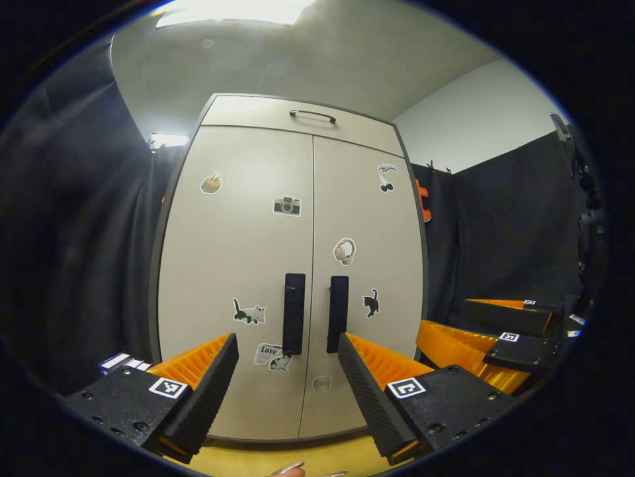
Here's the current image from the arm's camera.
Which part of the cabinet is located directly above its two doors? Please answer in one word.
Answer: Drawer
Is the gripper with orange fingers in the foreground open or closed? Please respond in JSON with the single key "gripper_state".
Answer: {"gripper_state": "open"}
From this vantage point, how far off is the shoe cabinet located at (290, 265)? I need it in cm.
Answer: approx. 33.0 cm
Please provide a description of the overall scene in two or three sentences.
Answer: A pale cabinet with dark edges stands in the centre of a wide-angle view, with two doors bearing black vertical handles and several stickers, and a drawer at the top. Dark curtains hang on both sides, and a bright light is visible on the ceiling. Black gripper parts with orange fingers and printed square markers extend into the foreground, and some fingertips are visible at the bottom edge.
